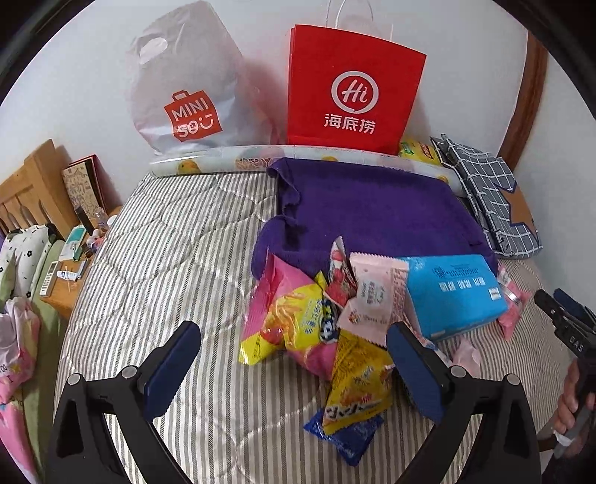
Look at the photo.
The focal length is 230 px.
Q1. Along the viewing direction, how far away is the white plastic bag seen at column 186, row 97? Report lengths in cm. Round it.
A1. 27 cm from the camera.

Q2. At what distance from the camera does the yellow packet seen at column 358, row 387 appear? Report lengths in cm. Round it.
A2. Close to 14 cm.

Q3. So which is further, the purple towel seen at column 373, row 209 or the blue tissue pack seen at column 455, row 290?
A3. The purple towel is more distant.

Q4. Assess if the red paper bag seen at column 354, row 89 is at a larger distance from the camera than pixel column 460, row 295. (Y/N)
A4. Y

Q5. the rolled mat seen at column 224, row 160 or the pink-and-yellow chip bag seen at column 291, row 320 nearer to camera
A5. The pink-and-yellow chip bag is the nearer one.

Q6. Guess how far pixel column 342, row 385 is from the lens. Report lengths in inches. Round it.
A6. Depth: 6 in.

